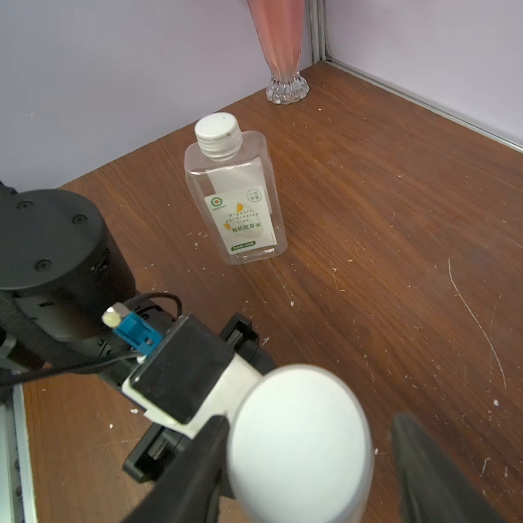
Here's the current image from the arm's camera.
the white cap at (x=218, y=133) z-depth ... 10 inches.
